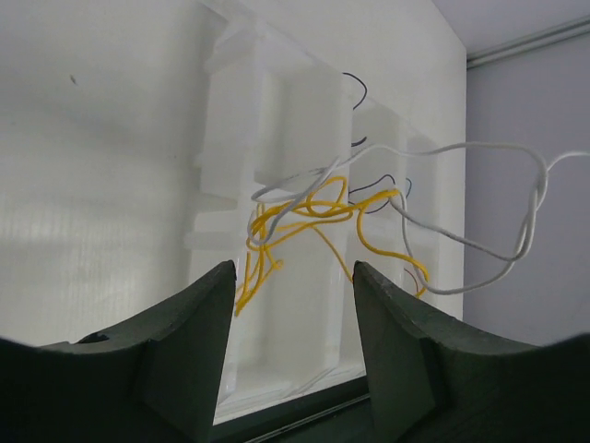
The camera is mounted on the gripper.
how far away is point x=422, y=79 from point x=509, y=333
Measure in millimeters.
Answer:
580
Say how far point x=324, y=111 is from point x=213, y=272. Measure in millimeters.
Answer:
279
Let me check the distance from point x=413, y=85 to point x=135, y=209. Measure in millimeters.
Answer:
549
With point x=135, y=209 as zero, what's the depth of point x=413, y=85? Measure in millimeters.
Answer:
363
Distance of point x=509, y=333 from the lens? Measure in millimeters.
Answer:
799
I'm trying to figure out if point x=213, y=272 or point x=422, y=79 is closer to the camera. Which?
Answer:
point x=213, y=272
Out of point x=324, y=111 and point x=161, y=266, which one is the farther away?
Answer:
point x=324, y=111
